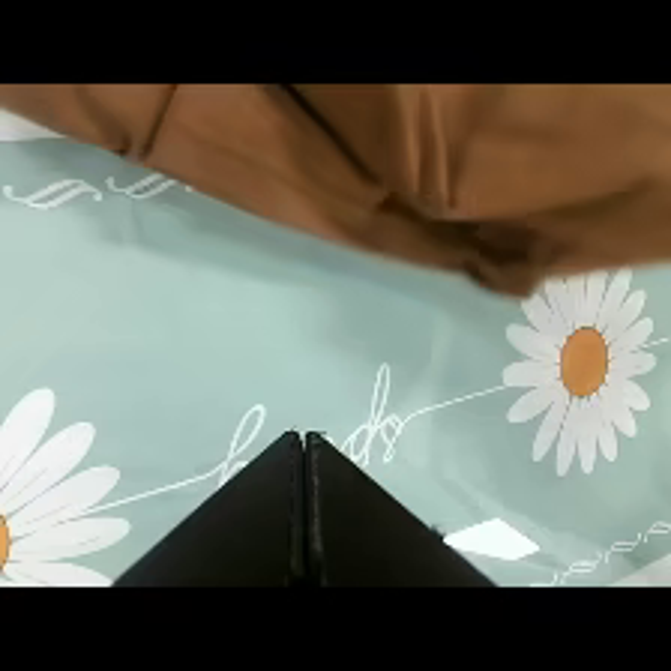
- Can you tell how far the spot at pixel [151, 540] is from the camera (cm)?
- 27.4 cm
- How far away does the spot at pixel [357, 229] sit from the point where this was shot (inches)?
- 12.3 in
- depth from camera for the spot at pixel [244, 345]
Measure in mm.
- 289 mm
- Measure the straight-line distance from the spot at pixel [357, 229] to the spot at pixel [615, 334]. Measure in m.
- 0.179 m
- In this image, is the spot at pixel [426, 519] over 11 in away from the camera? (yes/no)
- yes
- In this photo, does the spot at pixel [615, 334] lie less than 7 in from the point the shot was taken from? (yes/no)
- no
